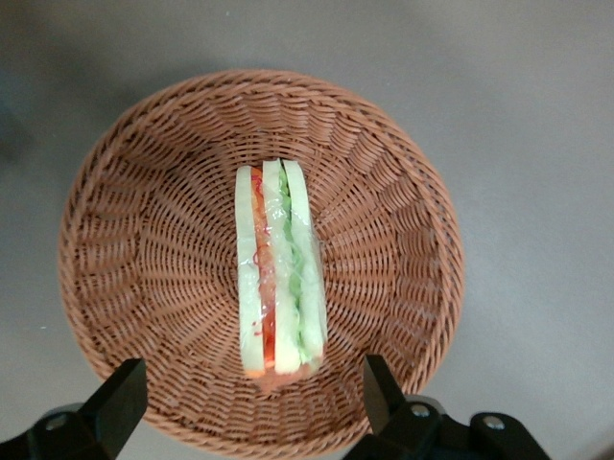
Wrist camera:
Q: Can you tell how far the basket at (126, 241) is from the camera?
A: Approx. 29.4 cm
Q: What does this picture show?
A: A plastic-wrapped sandwich lies in a round brown wicker basket on a grey surface, with two black gripper fingers at the bottom edge.
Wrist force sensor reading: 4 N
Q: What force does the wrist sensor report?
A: 4 N
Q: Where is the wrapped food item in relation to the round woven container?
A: Inside it
Q: How far does the sandwich at (278, 278) lie from the point of view of this shot?
A: Approx. 23.5 cm
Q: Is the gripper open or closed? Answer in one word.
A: Open
Q: how far is it the spot at pixel (183, 301) to the basket at (126, 241)
A: Approx. 6.7 cm
